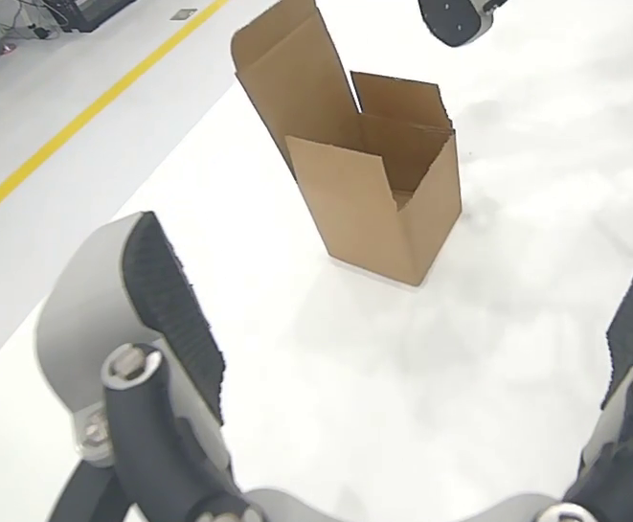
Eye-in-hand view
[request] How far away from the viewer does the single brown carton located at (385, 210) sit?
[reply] Roughly 28.2 cm from the viewpoint.
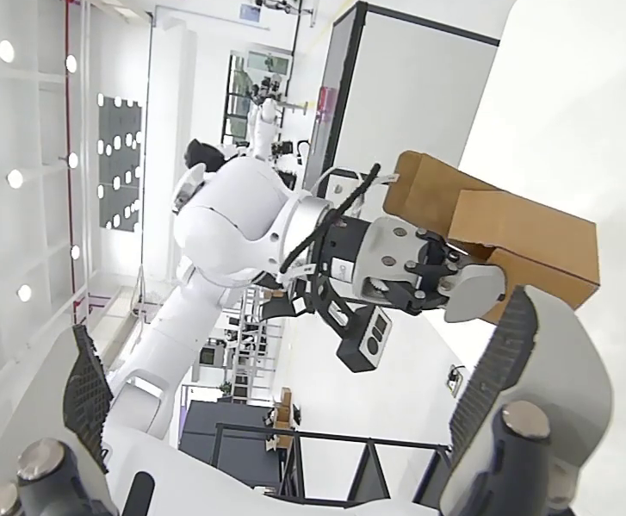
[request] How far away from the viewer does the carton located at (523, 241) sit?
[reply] Roughly 32.1 cm from the viewpoint.
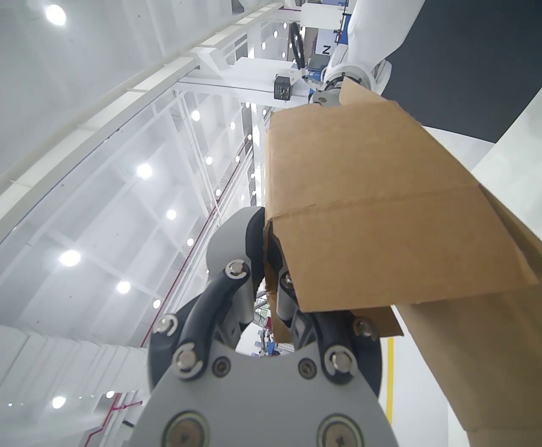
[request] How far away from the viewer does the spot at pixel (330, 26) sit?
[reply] Roughly 621.8 cm from the viewpoint.
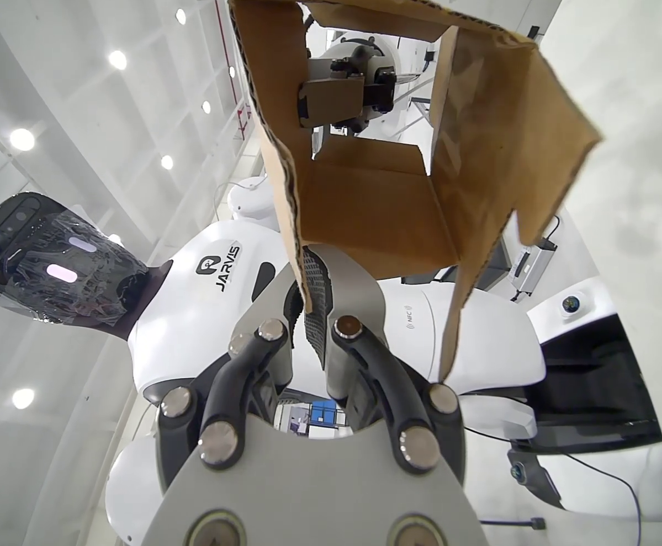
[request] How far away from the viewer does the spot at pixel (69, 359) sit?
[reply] Roughly 359.8 cm from the viewpoint.
